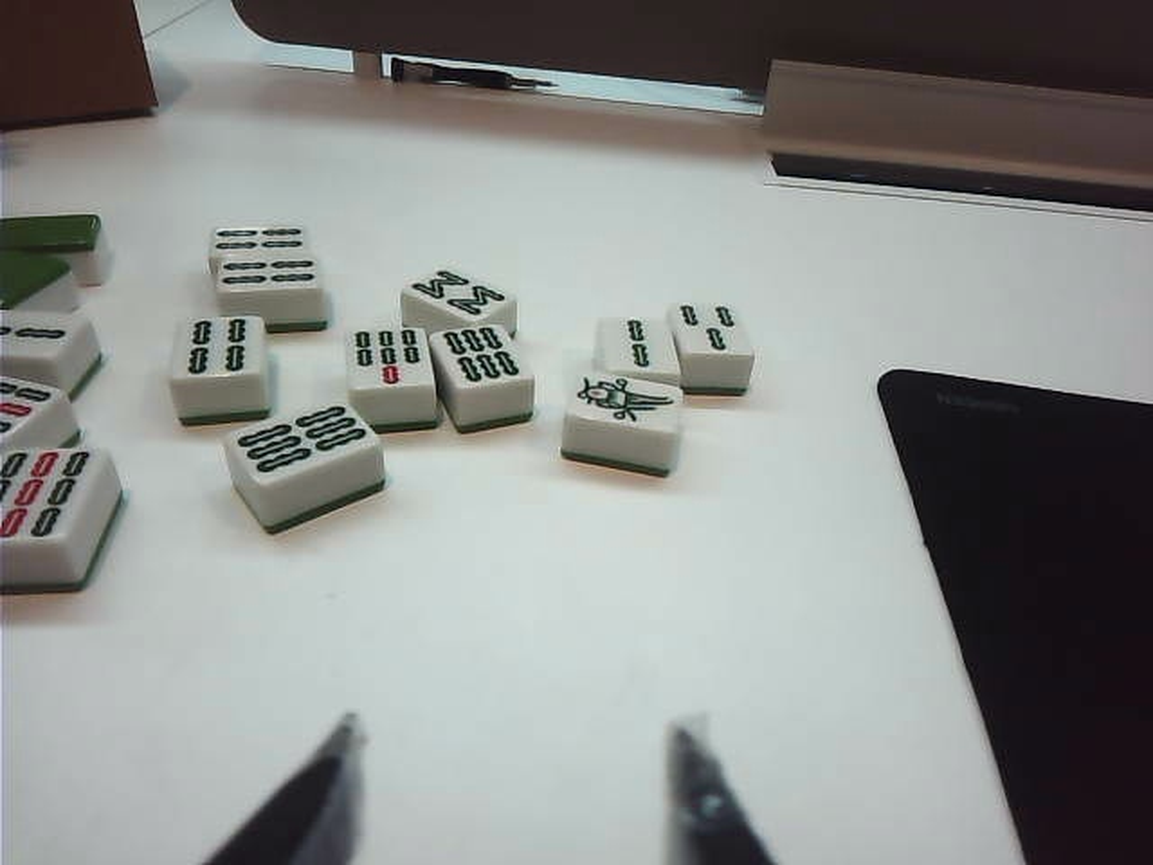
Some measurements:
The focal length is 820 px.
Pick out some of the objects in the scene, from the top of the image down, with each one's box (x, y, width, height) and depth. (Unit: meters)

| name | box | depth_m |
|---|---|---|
| brown box | [0, 0, 157, 128] | 0.524 |
| black pen | [391, 58, 164, 32] | 0.688 |
| white mahjong tile | [0, 214, 112, 71] | 0.379 |
| white mahjong tile | [209, 225, 99, 51] | 0.394 |
| white mahjong tile | [0, 250, 79, 62] | 0.348 |
| white mahjong tile | [216, 252, 112, 81] | 0.360 |
| white mahjong tile | [400, 269, 117, 66] | 0.365 |
| white mahjong tile | [668, 305, 87, 90] | 0.351 |
| white mahjong tile | [0, 310, 101, 88] | 0.309 |
| white mahjong tile | [169, 315, 101, 110] | 0.309 |
| white mahjong tile | [595, 319, 86, 67] | 0.347 |
| white mahjong tile | [429, 324, 106, 108] | 0.316 |
| white mahjong tile | [346, 324, 94, 108] | 0.311 |
| white mahjong tile | [560, 371, 123, 105] | 0.306 |
| black monitor | [879, 371, 274, 494] | 0.316 |
| white mahjong tile | [0, 377, 79, 72] | 0.278 |
| white mahjong tile | [223, 404, 161, 129] | 0.267 |
| white mahjong tile | [0, 449, 123, 144] | 0.243 |

